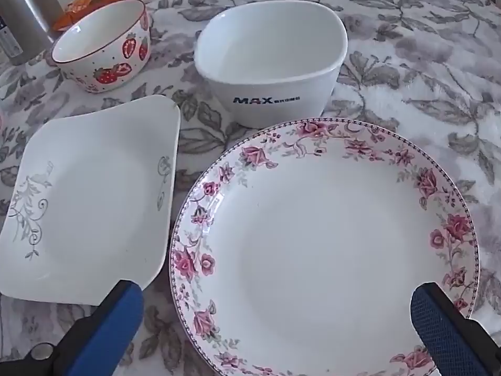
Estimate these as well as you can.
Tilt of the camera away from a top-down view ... 31°
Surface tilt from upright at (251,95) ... 12°
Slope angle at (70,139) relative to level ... 39°
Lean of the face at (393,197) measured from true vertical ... 74°
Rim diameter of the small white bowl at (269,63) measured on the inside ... 10.5 centimeters
